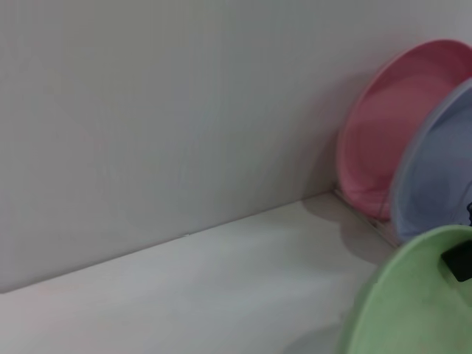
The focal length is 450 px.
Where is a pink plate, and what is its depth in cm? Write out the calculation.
Position in the image: (415, 81)
Edges: (349, 201), (442, 40)
Size in the image = sqrt((442 - 349)^2 + (201 - 40)^2) = 186 px
Actual size: about 17.2 cm
Depth = focal length * actual size / size in the image = 450 * 17.2 / 186 = 41.6 cm
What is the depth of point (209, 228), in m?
0.489
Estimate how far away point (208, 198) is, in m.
0.460
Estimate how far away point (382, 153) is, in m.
0.476
